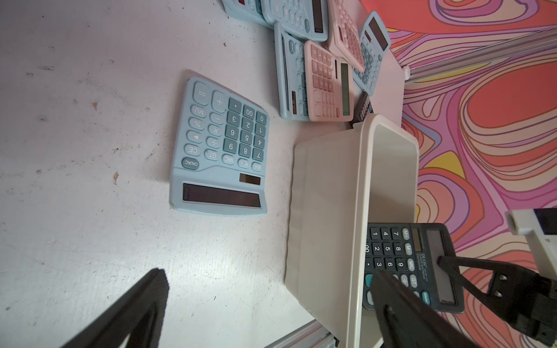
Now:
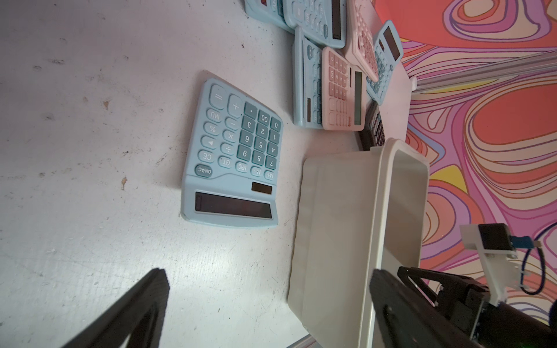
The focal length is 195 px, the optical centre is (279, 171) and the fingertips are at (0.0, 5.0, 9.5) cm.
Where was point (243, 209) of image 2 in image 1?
[231, 199]
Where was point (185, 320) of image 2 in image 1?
[182, 306]
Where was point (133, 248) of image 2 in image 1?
[128, 238]
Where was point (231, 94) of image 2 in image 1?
[215, 91]
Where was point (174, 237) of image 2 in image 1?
[167, 228]
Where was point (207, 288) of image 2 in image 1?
[202, 277]
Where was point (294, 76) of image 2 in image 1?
[277, 71]
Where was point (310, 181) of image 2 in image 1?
[300, 165]
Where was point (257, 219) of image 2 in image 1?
[246, 208]
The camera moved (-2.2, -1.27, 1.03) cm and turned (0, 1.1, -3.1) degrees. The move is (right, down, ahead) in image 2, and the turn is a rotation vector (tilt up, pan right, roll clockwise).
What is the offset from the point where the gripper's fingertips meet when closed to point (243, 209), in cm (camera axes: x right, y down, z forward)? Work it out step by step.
In image 1: (231, 199)
Lens distortion: small
Without the rotation = (231, 199) rotated by (0, -1.1, 3.1) degrees = (226, 196)
Shift in x = 226 − 243 = -17 px
Pixels from centre = 226 − 279 = -53 px
Depth = (focal length × move right − pixels from centre × move ahead) ÷ shift = (195 × (-2.2) − (-53) × 1.03) ÷ (-17) = (-429 − (-54.59)) ÷ (-17) = -374.41 ÷ (-17) = 22.0 cm
Right of the camera ≈ -4.1 cm
Down from the camera ≈ 4.1 cm
From the fingertips = (right, down, depth) − fingertips = (-4.1, 4.1, 22.0) − (0.0, 5.0, 9.5) = (-4.1, -0.9, 12.5) cm
Would closing now pinch that exact spot? no
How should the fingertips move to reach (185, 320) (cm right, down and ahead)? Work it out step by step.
In image 1: (182, 306)
Lens distortion: small
Without the rotation = (182, 306) rotated by (0, -1.1, 3.1) degrees = (170, 302)
Shift in y = 302 − 320 = -18 px
Pixels from centre = 302 − 171 = 131 px
Depth = (focal length × move down − pixels from centre × move ahead) ÷ shift = (195 × (-1.27) − 131 × 1.03) ÷ (-18) = (-247.65 − 134.93) ÷ (-18) = -382.58 ÷ (-18) = 21.3 cm
Right of the camera ≈ -10.3 cm
Down from the camera ≈ 15.3 cm
From the fingertips = (right, down, depth) − fingertips = (-10.3, 15.3, 21.3) − (0.0, 5.0, 9.5) = (-10.3, 10.3, 11.8) cm
Would closing now pinch that exact spot? no
